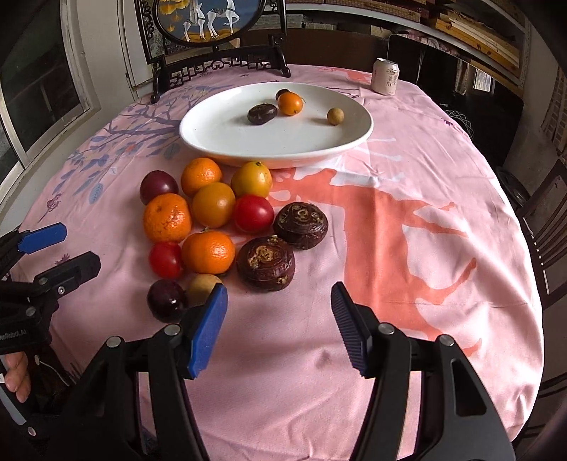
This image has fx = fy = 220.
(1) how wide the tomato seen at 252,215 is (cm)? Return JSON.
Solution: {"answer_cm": 3.1}
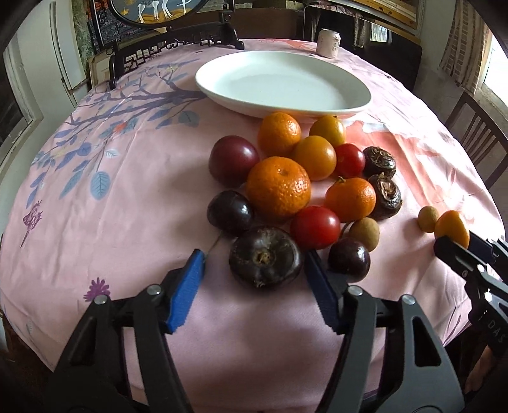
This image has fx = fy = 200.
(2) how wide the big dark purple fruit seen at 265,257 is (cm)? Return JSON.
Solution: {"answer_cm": 4.0}
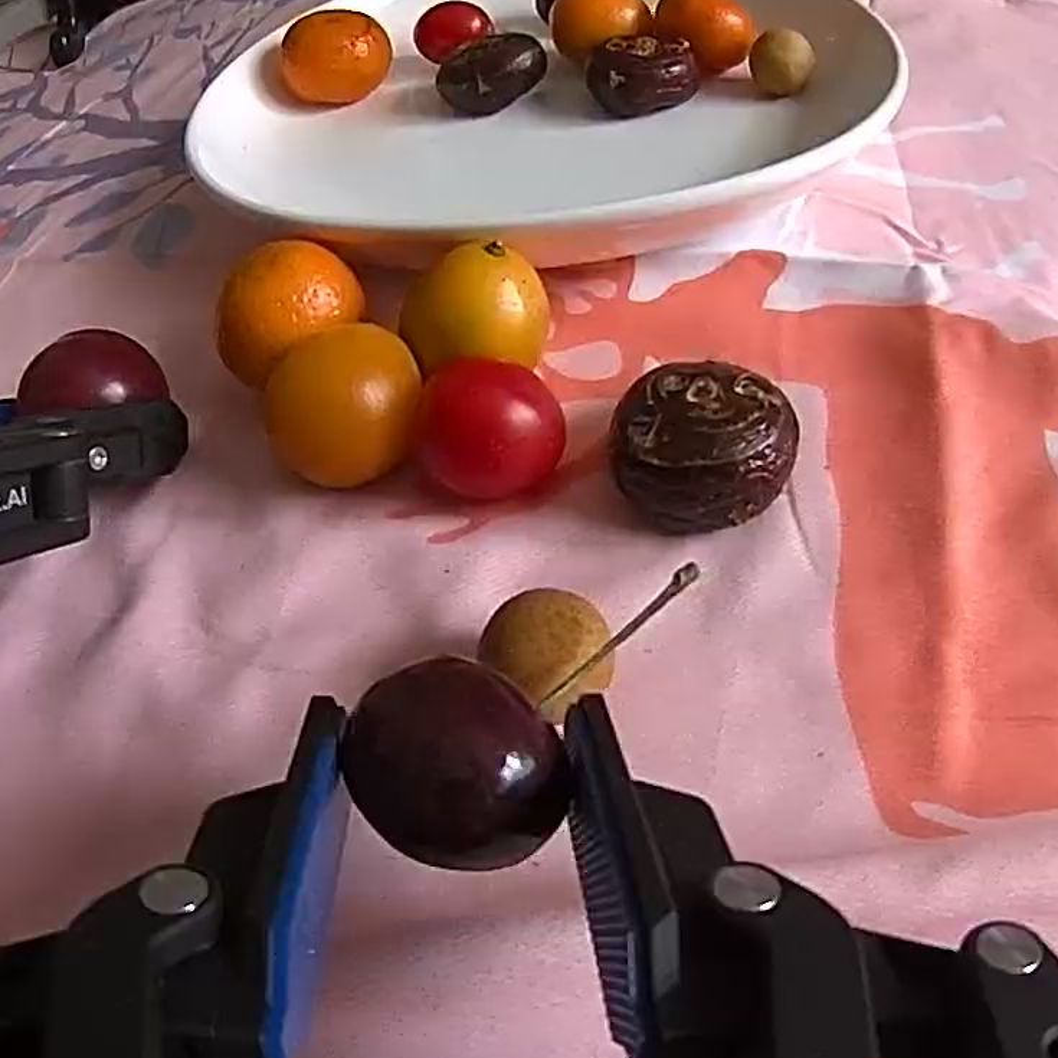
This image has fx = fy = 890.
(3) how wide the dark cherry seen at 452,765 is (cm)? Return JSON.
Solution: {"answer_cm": 3.0}
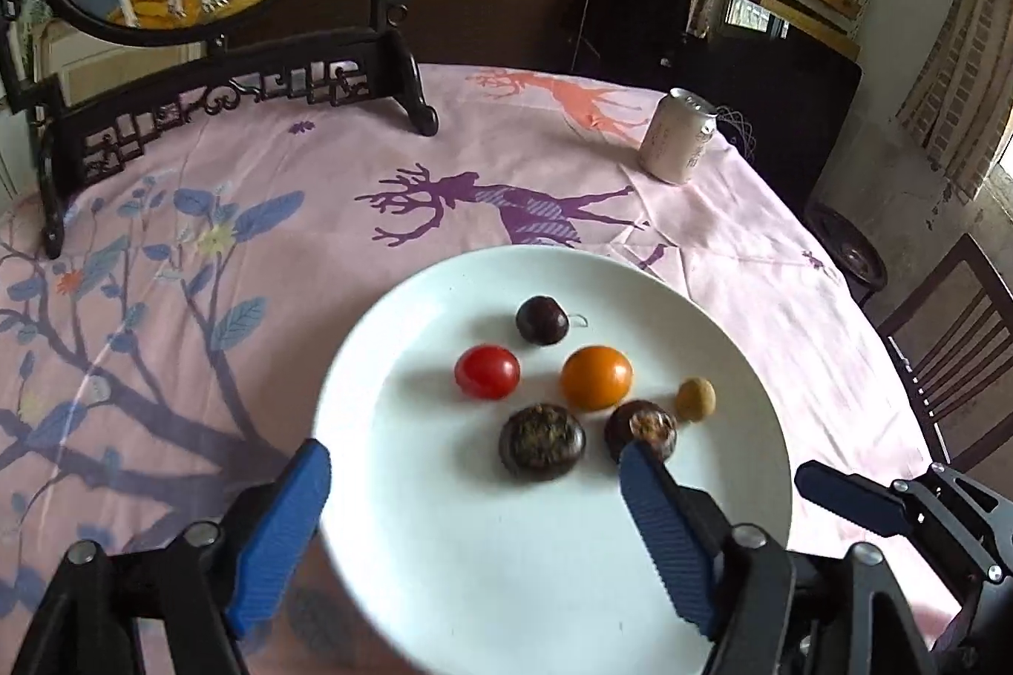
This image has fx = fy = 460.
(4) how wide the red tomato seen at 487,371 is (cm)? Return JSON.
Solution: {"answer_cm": 3.3}
